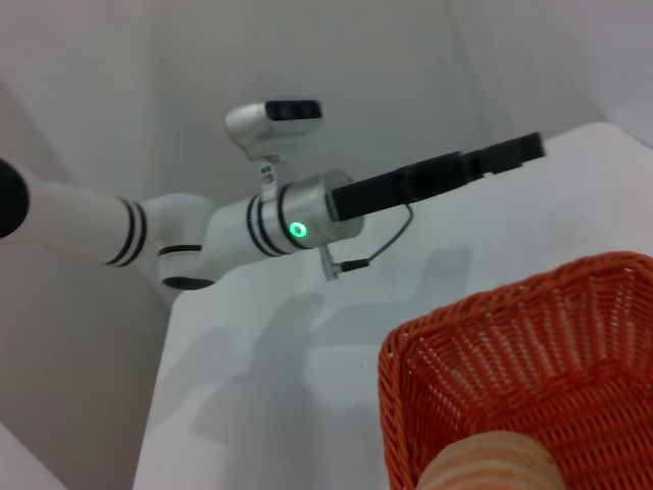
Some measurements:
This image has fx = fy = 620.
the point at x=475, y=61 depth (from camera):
33 inches
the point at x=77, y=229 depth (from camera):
19 inches
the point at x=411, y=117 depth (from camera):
35 inches
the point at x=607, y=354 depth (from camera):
17 inches
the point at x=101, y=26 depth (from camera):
32 inches
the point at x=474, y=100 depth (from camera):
34 inches
